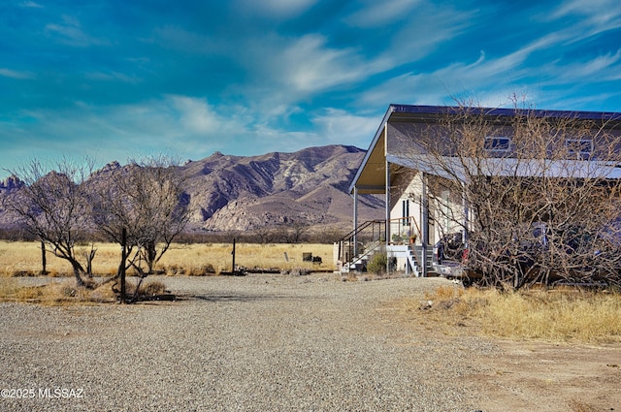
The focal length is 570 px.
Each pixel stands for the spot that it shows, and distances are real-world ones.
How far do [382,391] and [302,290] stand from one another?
1267 centimetres

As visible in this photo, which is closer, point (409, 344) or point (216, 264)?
point (409, 344)

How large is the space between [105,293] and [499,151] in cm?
1094

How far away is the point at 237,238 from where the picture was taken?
242 ft

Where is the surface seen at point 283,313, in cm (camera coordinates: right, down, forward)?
(-60, 242, 1294)

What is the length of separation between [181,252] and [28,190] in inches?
1035

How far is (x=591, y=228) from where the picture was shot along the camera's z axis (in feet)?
39.0

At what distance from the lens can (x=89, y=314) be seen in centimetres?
1245

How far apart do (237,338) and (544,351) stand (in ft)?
15.9

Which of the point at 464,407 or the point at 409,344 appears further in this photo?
the point at 409,344

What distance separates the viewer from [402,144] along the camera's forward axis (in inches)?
879

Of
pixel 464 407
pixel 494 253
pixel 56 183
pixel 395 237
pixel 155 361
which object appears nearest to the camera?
pixel 464 407

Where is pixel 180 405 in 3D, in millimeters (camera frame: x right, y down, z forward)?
(-1312, 2024, 5820)

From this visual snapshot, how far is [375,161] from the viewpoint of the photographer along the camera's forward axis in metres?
25.8

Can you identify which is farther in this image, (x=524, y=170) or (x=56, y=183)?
(x=56, y=183)

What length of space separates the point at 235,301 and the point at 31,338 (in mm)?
6480

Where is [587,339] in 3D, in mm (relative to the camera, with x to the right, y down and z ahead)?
(4530, 2190, 9398)

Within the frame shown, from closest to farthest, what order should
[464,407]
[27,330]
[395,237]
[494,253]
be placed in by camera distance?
[464,407]
[27,330]
[494,253]
[395,237]

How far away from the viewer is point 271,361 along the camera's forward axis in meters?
7.91

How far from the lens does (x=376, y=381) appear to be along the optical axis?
6.83 meters

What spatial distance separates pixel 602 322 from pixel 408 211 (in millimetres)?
16103

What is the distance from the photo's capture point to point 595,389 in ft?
21.3

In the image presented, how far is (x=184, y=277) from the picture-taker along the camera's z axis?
24.3m
